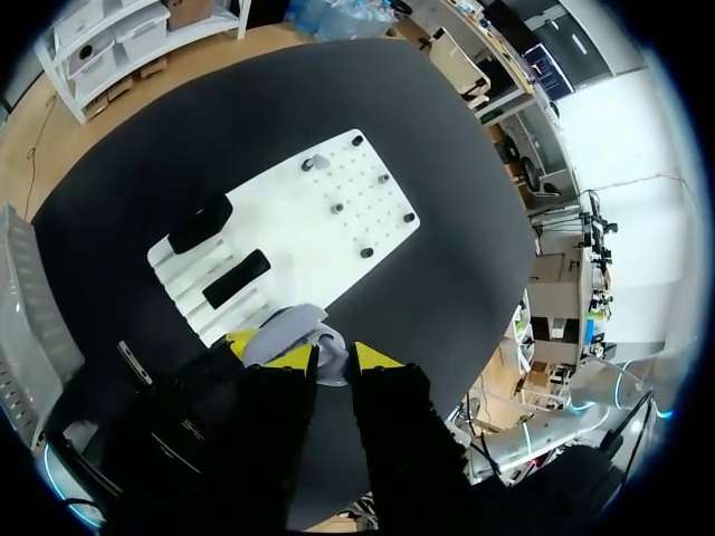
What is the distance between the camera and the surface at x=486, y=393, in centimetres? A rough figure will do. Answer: 147 centimetres.
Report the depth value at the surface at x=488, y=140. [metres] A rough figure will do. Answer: 0.44 metres.
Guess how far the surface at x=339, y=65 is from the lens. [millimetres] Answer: 289 millimetres.
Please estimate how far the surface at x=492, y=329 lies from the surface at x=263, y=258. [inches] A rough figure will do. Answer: 17 inches.
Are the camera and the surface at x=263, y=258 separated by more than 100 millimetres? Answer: Yes.
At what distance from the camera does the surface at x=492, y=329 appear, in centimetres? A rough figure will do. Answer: 38 centimetres.
